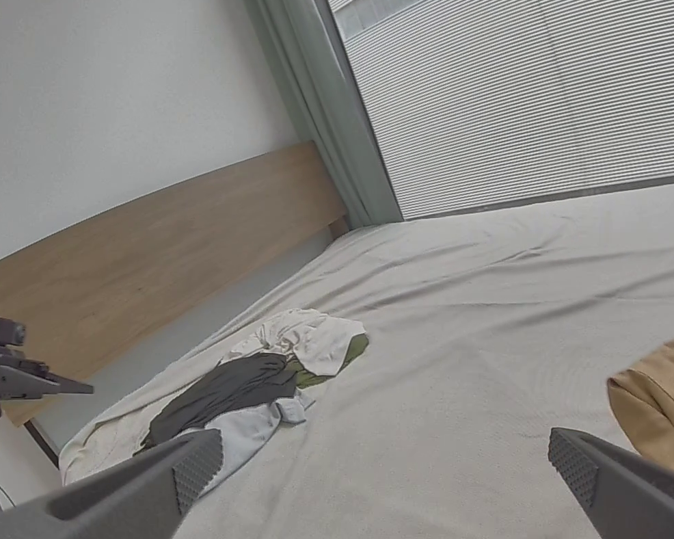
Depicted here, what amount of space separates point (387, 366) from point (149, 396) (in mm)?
651

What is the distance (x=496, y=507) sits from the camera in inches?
12.27

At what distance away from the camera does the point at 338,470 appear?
462 millimetres

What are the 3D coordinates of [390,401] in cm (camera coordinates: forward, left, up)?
(54.7, -8.3, -21.3)

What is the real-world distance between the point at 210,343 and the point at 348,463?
28.14 inches

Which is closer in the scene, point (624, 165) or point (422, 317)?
point (422, 317)

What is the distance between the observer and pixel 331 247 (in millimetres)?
1546

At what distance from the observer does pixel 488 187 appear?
1333mm

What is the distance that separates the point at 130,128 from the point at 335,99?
0.81 m

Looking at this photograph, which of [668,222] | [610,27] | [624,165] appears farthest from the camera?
[624,165]

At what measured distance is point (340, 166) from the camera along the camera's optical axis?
61.77 inches

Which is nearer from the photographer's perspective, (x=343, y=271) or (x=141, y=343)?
(x=141, y=343)

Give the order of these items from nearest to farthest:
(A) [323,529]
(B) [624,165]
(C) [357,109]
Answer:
(A) [323,529] < (B) [624,165] < (C) [357,109]

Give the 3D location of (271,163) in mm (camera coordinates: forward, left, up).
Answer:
(1426, 275, 432)

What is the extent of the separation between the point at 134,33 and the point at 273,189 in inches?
31.97

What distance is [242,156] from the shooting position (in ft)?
4.66

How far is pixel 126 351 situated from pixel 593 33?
1.81 metres

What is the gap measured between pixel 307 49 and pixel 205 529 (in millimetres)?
1587

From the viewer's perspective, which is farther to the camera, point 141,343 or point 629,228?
point 141,343

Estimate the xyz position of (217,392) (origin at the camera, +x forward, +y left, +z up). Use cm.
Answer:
(69.4, 24.6, -25.0)

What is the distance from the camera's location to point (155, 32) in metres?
1.13

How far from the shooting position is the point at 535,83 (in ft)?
3.44

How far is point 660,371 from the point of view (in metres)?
0.22
